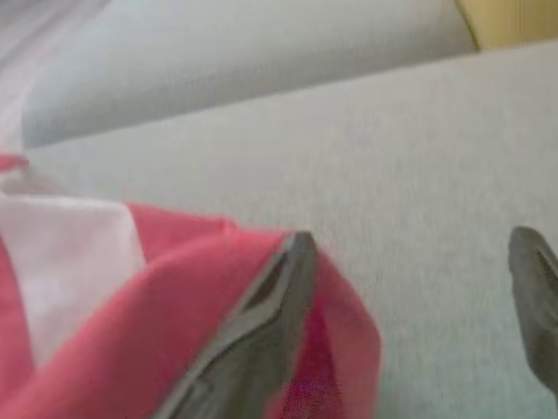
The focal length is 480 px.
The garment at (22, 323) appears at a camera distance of seven inches.
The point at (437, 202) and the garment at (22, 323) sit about seven inches from each other.
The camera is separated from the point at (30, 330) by seven inches.
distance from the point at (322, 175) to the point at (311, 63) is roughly twelve inches
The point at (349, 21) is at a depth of twenty-two inches.
